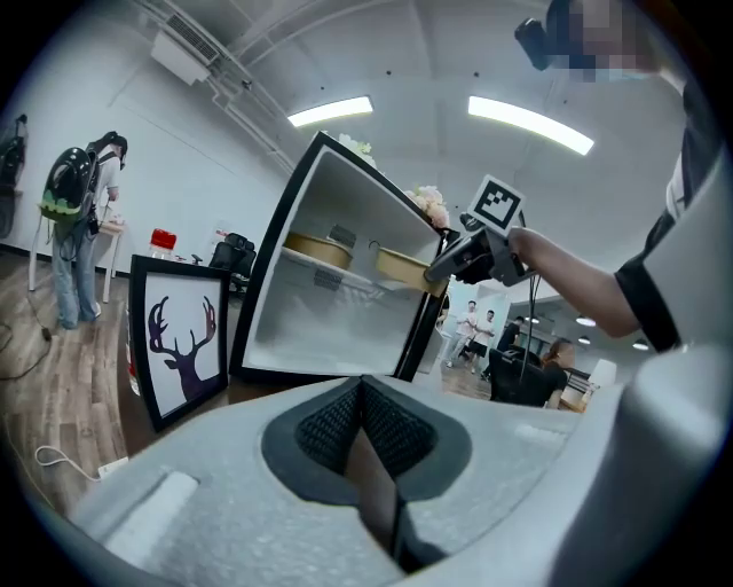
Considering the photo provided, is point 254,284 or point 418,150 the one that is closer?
point 254,284

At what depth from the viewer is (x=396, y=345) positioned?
47.3 cm

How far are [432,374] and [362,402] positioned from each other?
2.441 feet

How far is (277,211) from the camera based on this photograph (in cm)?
24.4

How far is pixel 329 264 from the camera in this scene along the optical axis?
348mm

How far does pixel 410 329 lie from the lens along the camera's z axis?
1.525ft

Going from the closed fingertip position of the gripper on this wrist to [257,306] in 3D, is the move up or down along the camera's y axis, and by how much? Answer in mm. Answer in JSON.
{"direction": "up", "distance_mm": 28}

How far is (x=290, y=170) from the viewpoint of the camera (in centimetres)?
282.9

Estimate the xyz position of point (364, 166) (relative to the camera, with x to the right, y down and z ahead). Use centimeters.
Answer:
(0.4, -25.0, 30.5)

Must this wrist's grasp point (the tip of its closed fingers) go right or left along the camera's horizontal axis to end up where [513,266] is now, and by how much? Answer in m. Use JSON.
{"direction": "right", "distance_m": 0.222}

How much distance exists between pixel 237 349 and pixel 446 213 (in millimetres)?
566

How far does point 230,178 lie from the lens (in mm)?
2245

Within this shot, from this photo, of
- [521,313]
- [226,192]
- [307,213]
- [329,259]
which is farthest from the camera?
[521,313]

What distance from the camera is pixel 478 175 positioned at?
2531 millimetres

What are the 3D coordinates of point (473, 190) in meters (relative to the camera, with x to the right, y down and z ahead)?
(2.290, -2.068, 2.925)

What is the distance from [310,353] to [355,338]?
8.32 inches

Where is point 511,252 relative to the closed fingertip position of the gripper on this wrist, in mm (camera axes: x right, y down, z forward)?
(208, -109, 93)

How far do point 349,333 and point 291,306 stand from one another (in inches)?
8.60

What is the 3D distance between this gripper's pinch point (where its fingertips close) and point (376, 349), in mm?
437

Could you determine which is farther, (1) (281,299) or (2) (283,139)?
(2) (283,139)

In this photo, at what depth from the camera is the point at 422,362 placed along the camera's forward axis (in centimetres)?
46.7

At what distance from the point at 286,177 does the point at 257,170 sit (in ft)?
2.08

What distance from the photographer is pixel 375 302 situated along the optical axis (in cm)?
59.5

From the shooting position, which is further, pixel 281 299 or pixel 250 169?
pixel 250 169

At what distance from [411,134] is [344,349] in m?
3.42

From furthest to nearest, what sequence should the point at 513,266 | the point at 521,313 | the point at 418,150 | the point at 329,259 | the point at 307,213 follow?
the point at 521,313 → the point at 418,150 → the point at 307,213 → the point at 329,259 → the point at 513,266

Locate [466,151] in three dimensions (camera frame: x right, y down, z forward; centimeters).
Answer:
(173.6, -232.3, 216.7)
